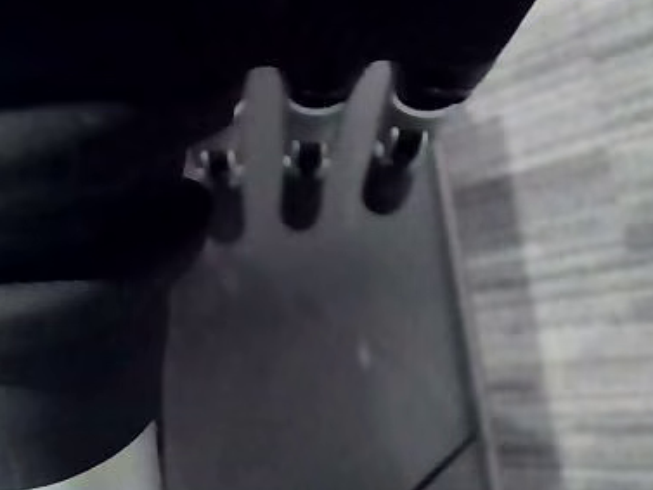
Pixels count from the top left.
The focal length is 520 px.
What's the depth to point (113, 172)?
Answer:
0.056 m
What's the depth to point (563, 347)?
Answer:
0.597 m
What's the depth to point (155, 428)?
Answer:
0.081 m
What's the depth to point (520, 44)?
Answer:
0.621 m
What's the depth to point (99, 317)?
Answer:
0.060 m
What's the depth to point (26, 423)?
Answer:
0.062 m
